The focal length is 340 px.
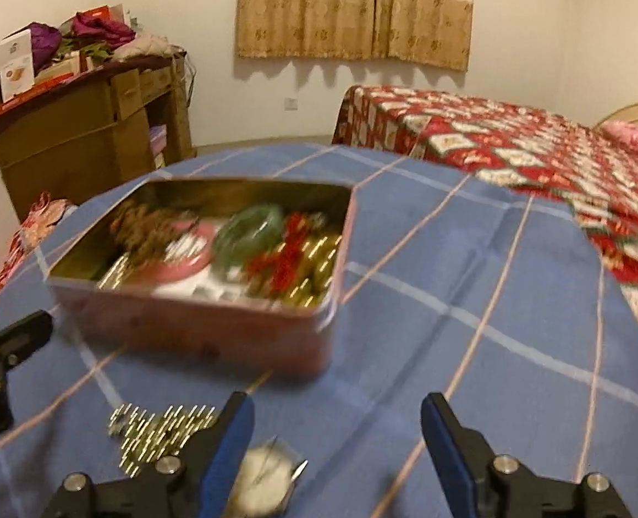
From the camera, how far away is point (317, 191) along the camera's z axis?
272 mm

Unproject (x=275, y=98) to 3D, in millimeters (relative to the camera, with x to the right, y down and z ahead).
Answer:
(-293, -1087, 2077)

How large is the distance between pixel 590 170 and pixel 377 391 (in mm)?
795

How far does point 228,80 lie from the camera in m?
1.94

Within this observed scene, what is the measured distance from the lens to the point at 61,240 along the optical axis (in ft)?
0.94

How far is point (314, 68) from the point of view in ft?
6.49

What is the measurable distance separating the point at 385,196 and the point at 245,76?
6.683 feet

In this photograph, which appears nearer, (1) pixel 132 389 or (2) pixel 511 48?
(1) pixel 132 389

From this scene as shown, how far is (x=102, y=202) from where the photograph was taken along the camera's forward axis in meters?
0.35

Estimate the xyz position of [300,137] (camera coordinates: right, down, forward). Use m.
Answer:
(-0.136, -0.859, 2.258)

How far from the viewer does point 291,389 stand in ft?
0.55

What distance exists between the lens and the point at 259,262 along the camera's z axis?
8.67 inches

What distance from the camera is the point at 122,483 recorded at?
2.40 inches

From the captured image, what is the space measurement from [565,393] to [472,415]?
6.8cm

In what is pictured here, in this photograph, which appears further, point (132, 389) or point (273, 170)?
point (273, 170)

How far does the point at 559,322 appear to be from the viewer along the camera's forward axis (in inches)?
7.74

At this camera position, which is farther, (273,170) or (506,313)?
(273,170)

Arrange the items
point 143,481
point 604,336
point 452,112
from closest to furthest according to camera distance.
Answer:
point 143,481, point 604,336, point 452,112

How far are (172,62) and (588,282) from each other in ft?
6.54

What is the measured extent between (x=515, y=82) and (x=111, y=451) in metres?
2.92

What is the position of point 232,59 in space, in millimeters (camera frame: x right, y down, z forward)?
(-557, -1306, 1853)

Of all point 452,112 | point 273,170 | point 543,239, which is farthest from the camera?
point 452,112

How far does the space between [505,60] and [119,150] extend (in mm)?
2524
